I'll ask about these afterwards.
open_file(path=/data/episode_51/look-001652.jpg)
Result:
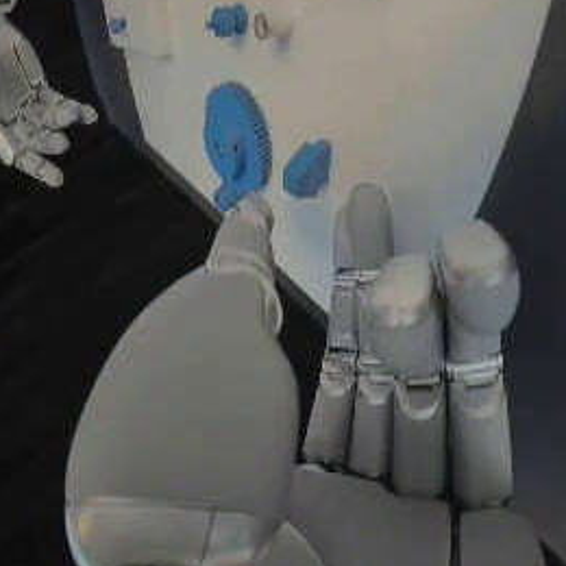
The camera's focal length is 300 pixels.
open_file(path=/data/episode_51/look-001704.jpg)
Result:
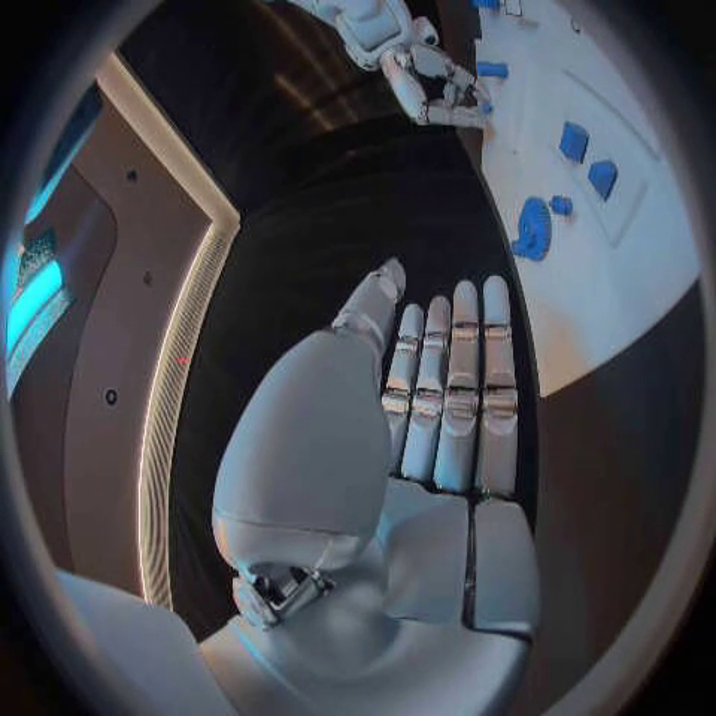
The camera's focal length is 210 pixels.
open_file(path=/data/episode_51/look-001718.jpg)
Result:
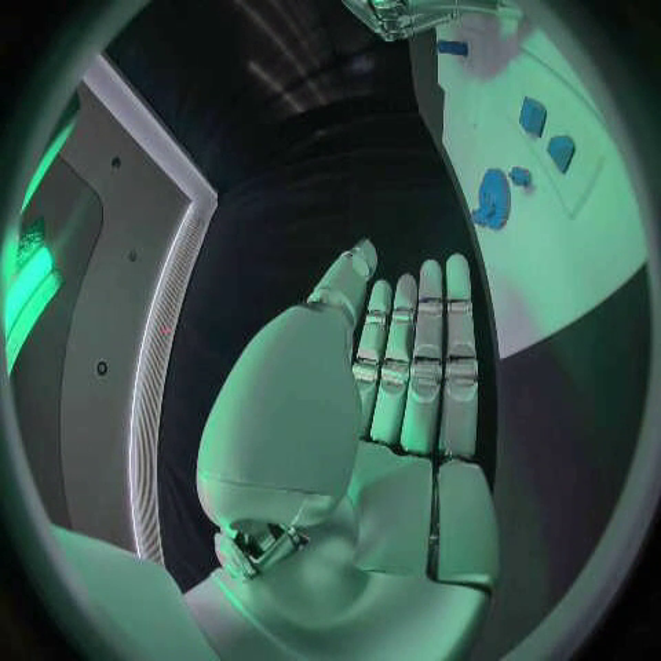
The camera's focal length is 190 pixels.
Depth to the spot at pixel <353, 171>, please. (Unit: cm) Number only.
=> 75
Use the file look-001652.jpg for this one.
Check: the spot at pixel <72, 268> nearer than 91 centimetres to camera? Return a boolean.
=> True
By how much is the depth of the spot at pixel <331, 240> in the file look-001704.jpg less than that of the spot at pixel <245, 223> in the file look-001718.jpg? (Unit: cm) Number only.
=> 17
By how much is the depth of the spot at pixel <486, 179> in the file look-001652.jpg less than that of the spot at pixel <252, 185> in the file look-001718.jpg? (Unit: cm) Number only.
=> 101
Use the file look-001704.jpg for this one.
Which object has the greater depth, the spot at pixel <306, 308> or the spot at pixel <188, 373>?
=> spot at pixel <188, 373>
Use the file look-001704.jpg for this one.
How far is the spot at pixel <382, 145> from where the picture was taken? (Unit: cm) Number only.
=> 87
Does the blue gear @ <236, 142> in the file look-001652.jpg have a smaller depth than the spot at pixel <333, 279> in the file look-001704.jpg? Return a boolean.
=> True
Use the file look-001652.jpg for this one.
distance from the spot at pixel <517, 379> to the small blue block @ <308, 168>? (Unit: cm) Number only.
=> 13
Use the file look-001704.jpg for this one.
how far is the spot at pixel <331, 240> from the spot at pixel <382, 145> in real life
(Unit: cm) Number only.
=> 58
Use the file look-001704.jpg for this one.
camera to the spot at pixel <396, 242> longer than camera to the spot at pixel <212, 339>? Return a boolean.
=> False
